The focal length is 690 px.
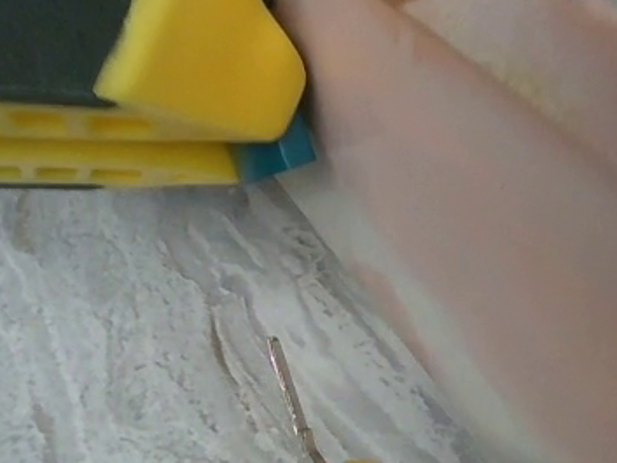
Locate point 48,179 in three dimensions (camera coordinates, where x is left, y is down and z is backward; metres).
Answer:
(0.051, -0.010, -0.136)

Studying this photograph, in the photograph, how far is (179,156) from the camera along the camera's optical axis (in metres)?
0.132

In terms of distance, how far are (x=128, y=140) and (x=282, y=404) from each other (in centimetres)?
9.4

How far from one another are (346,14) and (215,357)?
0.407ft

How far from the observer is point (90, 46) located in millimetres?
90

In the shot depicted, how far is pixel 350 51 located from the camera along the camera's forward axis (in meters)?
0.111

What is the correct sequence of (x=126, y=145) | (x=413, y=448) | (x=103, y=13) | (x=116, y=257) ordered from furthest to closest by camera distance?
(x=116, y=257) → (x=413, y=448) → (x=126, y=145) → (x=103, y=13)

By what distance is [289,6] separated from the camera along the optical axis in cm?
12.2

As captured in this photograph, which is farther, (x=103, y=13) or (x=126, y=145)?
(x=126, y=145)

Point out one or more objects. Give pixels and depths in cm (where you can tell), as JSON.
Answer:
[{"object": "key", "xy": [294, 404]}, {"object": "padlock", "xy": [280, 152], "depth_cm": 12.7}]

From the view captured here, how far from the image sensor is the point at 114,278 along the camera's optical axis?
0.744 ft

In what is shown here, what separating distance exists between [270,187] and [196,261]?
0.036 m

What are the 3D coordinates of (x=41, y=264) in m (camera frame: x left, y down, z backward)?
(0.092, 0.011, -0.237)

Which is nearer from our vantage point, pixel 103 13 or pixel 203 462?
pixel 103 13

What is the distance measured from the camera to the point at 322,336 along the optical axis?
20.0cm

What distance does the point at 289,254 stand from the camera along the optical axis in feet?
0.716

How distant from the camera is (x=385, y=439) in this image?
179mm

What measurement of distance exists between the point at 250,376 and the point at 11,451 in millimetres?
74
